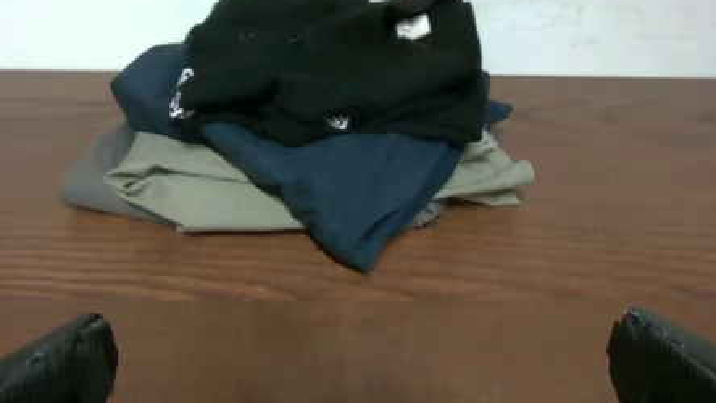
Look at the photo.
Q1. My fingers vs the small white tag seen at (413, 26): how far apart, left to right in centimetres?
A1. That's 3.9 cm right.

Q2. Give me the depth of the small white tag seen at (413, 26). Measure in centimetres.
A2. Looks like 42.5 cm.

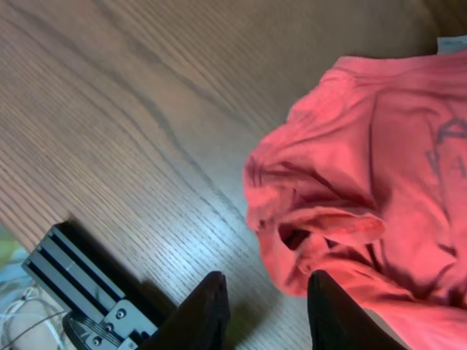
Q3. My fingers vs the small white tag seen at (454, 44): how far apart, left to right in centimetres?
A3. That's 17.2 cm right.

Q4. Give me the depth of the small white tag seen at (454, 44). Measure in centimetres.
A4. Looks like 28.7 cm.

